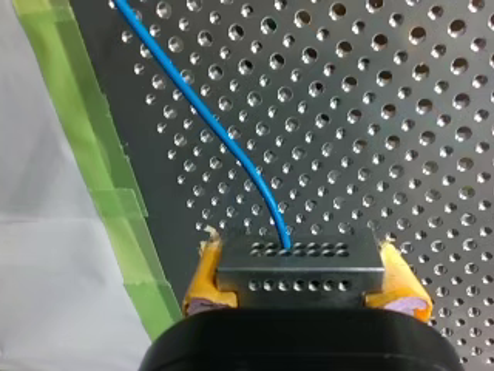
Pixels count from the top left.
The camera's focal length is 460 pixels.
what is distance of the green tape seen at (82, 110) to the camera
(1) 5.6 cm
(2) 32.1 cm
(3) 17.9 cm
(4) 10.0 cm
(2)
